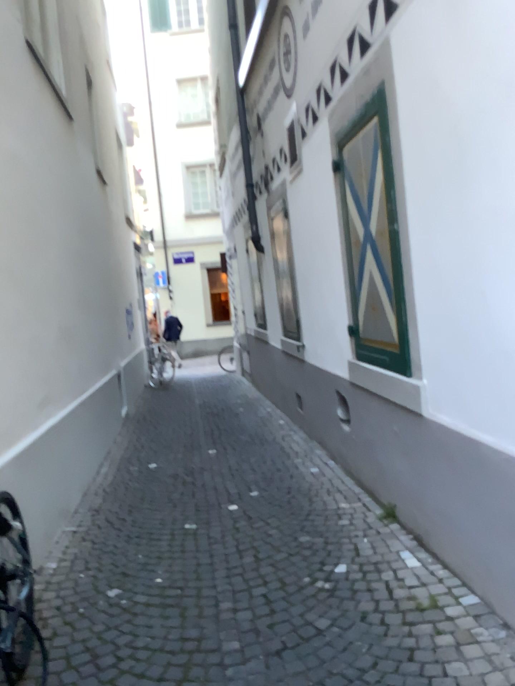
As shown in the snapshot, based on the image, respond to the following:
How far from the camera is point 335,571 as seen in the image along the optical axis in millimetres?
2848

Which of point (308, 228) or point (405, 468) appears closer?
point (405, 468)

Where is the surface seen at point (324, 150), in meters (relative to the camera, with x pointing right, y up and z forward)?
(0.48, 1.30, 3.99)

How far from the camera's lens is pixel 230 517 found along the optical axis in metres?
3.77

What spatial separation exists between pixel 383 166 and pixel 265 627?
2290mm

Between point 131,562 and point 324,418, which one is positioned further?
point 324,418

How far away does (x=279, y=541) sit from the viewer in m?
3.30

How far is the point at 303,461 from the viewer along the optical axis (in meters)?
4.86

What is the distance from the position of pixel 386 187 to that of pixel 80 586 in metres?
2.60

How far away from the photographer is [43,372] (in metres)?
3.74

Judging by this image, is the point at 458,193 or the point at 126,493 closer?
the point at 458,193

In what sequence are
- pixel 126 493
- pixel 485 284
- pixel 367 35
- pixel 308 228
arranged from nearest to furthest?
pixel 485 284 < pixel 367 35 < pixel 126 493 < pixel 308 228

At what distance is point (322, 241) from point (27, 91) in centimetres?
238

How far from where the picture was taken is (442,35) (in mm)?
2166

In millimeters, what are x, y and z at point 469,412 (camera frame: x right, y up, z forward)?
(893, -324, 2387)

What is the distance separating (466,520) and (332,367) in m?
1.98

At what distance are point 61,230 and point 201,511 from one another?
254 cm

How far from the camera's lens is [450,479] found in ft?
8.45

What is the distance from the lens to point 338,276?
160 inches

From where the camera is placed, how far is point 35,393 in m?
3.51

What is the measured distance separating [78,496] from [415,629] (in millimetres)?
2734

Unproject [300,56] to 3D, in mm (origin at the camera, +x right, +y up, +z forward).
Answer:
(342, 2170, 4422)

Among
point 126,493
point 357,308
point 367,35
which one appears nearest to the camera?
point 367,35
